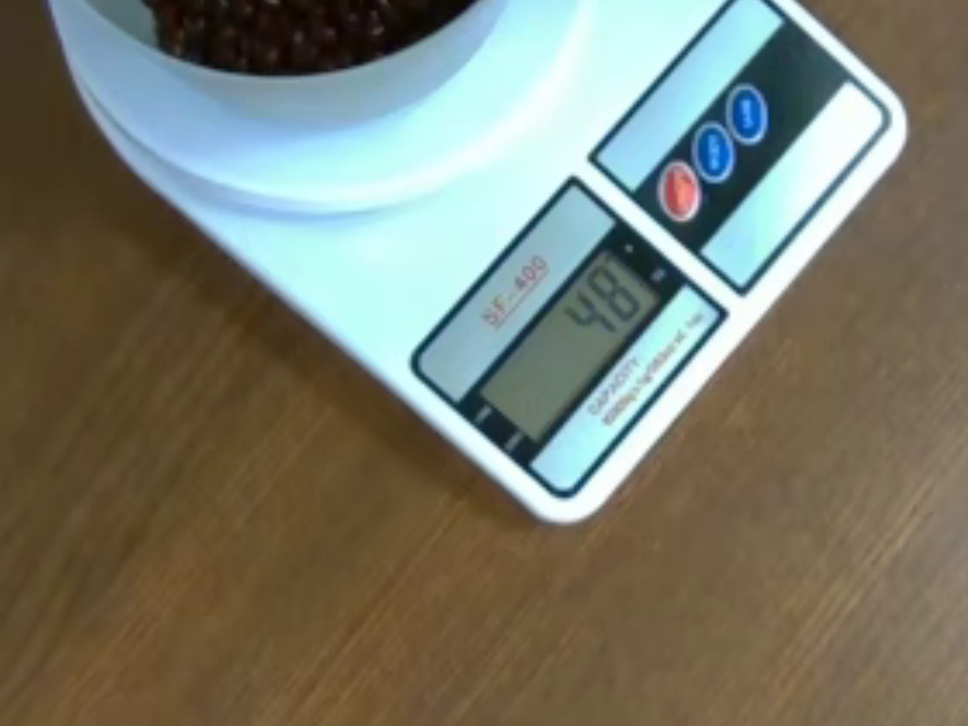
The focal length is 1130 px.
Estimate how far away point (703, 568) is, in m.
0.31
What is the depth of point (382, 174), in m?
0.28
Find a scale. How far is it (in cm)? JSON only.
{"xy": [537, 240], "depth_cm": 29.6}
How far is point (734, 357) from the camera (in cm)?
31.5
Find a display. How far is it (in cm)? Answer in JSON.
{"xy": [606, 305], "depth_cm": 29.8}
